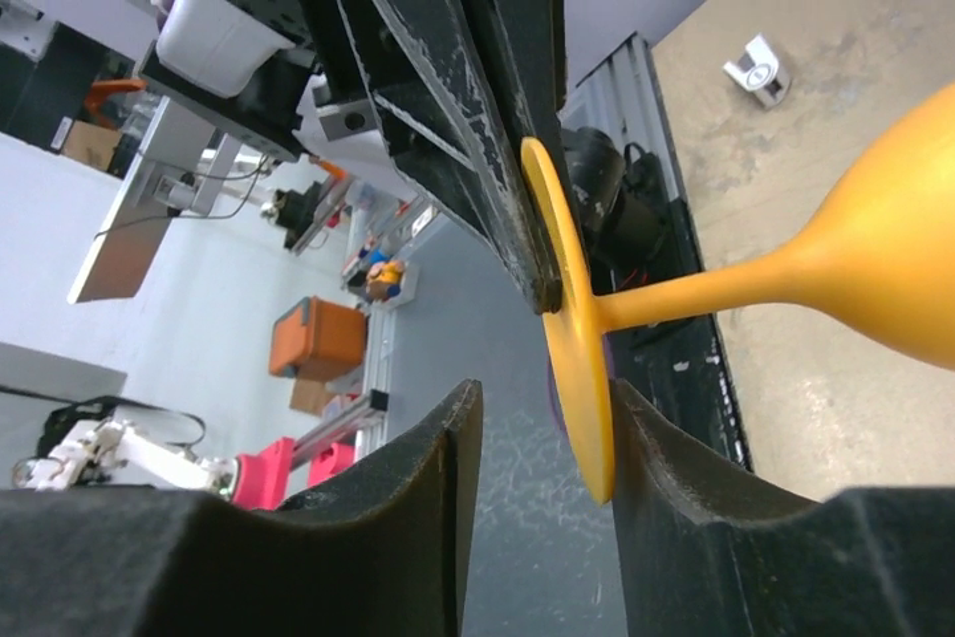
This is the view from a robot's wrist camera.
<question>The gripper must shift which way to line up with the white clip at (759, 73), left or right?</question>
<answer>right</answer>
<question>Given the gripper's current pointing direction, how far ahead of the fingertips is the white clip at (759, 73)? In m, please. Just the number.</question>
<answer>0.383</answer>
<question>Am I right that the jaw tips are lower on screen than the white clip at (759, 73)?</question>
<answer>yes</answer>
